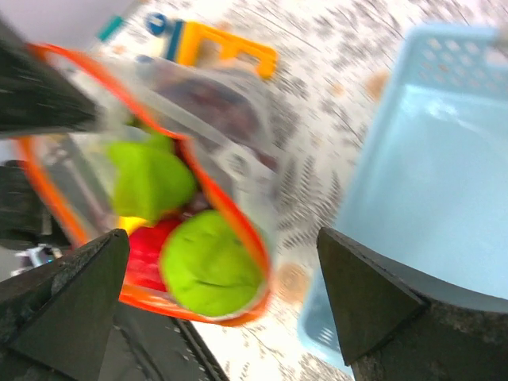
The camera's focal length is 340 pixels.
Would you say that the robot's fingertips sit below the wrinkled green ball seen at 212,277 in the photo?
No.
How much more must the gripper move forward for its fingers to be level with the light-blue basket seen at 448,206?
11.9 centimetres.
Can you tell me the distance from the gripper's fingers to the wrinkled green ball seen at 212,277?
5.8 centimetres away.
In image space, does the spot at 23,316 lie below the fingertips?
Yes.
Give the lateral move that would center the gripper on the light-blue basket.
Estimate: 21.6 centimetres to the right.
